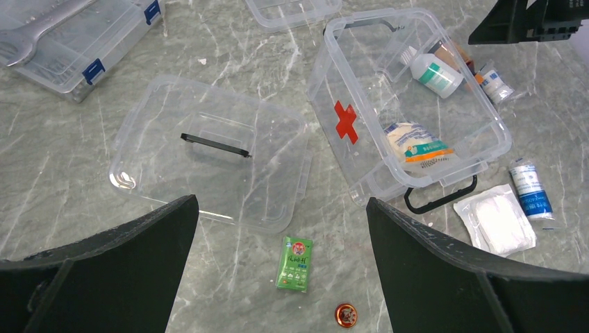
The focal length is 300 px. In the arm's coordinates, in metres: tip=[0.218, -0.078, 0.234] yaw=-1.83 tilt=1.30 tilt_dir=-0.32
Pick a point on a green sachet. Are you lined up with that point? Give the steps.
Green sachet: pixel (297, 246)
Going straight down, the gripper lands at: (245, 256)
Error right in the picture ≈ 0.058 m
Error up in the picture ≈ 0.011 m
Picture right, in the arm's axes = (cos(yaw), sin(yaw)) = (cos(-1.83), sin(-1.83)) = (-0.256, -0.967)
Picture up, in the arm's axes = (-sin(yaw), cos(yaw)) = (0.967, -0.256)
Move = error right × picture right + error up × picture up = 0.058 × (-0.256, -0.967) + 0.011 × (0.967, -0.256) = (-0.004, -0.059) m
Goal = tip + move = (0.218, -0.078) + (-0.004, -0.059) = (0.214, -0.137) m
Length of the move = √((-0.004)² + (-0.059)²) = 0.059 m
Lined up (within 0.02 m)? 0.059 ≥ 0.02, so no
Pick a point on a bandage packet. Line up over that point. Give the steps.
Bandage packet: pixel (492, 214)
Going straight down, the gripper lands at: (245, 256)
Error right in the picture ≈ 0.344 m
Error up in the picture ≈ 0.067 m
Picture right, in the arm's axes = (cos(yaw), sin(yaw)) = (cos(-1.83), sin(-1.83)) = (-0.256, -0.967)
Picture up, in the arm's axes = (-sin(yaw), cos(yaw)) = (0.967, -0.256)
Move = error right × picture right + error up × picture up = 0.344 × (-0.256, -0.967) + 0.067 × (0.967, -0.256) = (-0.023, -0.350) m
Goal = tip + move = (0.218, -0.078) + (-0.023, -0.350) = (0.195, -0.428) m
Length of the move = √((-0.023)² + (-0.350)²) = 0.351 m
Lined up already (within 0.02 m)? 0.351 ≥ 0.02, so no
